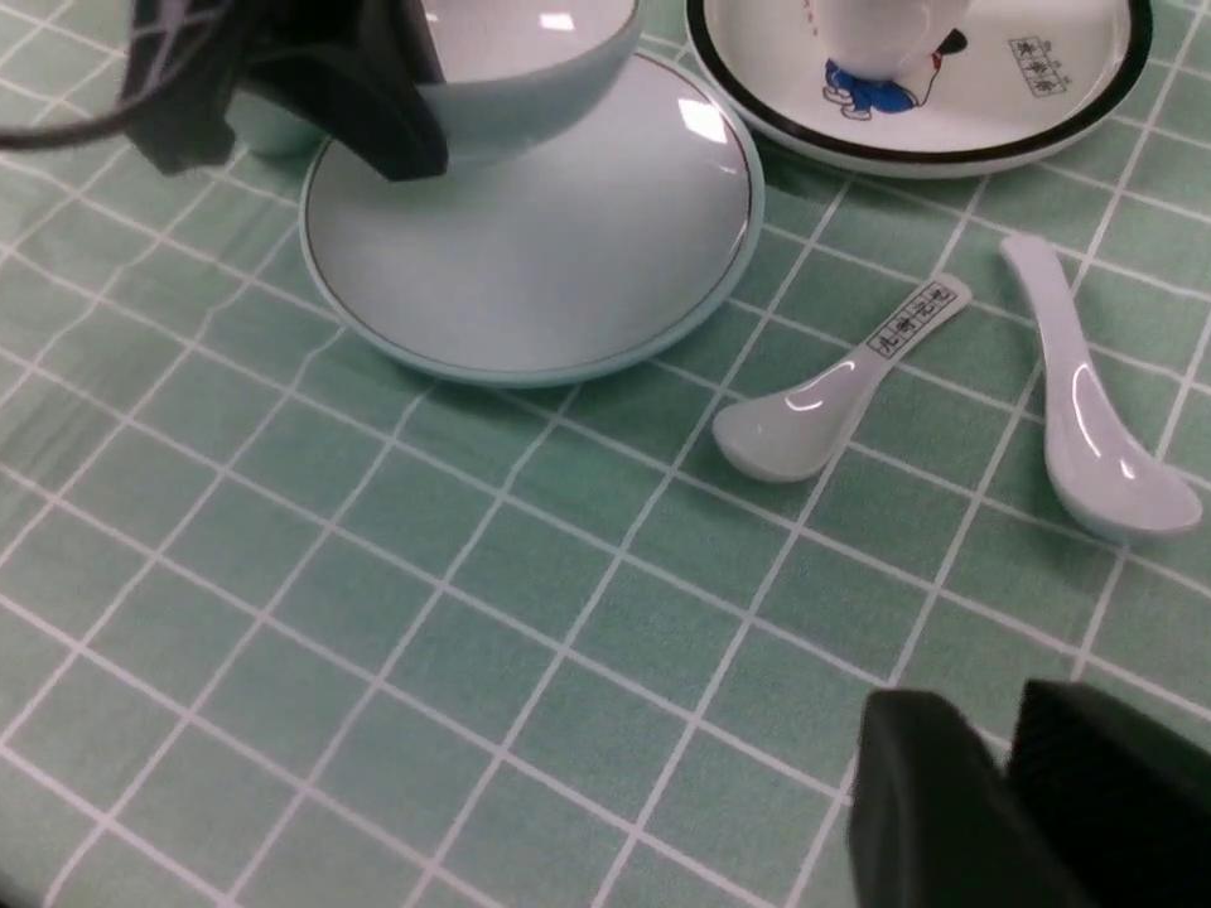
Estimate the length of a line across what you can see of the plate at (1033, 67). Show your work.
True size ≈ 16.3 cm
Opposite edges: (717, 89), (1130, 89)
Apparent size = 1130 - 717 = 413 px
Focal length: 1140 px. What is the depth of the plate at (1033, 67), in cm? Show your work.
Distance = focal length * true size / apparent size = 1140 * 16.3 / 413 = 45.0 cm
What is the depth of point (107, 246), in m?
0.479
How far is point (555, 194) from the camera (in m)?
0.469
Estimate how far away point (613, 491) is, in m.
0.405
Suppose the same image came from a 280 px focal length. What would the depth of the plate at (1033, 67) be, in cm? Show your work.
Distance = focal length * true size / apparent size = 280 * 16.3 / 413 = 11.1 cm
